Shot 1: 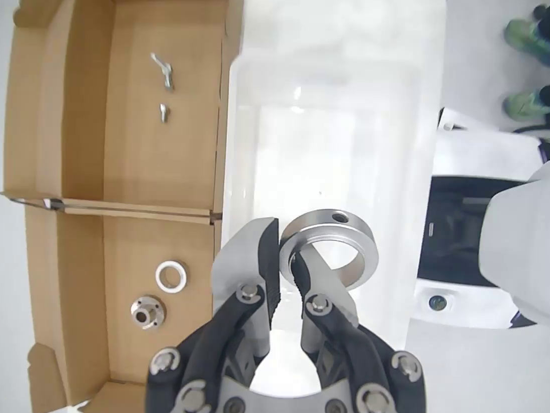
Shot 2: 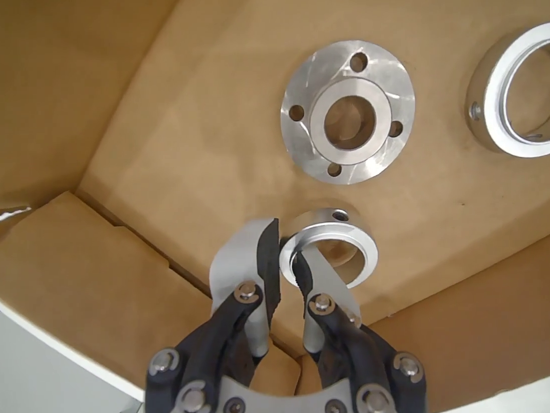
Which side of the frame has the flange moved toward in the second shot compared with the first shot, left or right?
right
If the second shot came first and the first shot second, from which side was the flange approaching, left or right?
right
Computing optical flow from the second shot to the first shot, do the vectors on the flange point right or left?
left
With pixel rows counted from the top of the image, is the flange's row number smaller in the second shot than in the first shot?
yes
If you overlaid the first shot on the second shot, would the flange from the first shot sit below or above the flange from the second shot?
below
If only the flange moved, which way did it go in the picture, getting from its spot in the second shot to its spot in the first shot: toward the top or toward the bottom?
toward the bottom
